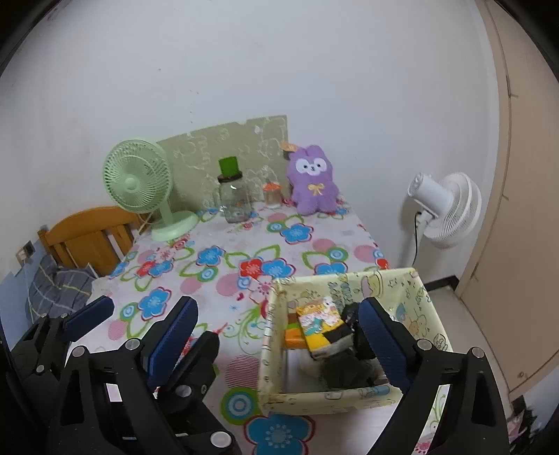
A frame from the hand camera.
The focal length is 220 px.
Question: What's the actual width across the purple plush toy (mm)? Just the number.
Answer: 120

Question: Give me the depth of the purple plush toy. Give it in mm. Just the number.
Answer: 590

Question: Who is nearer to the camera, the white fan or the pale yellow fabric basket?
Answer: pale yellow fabric basket

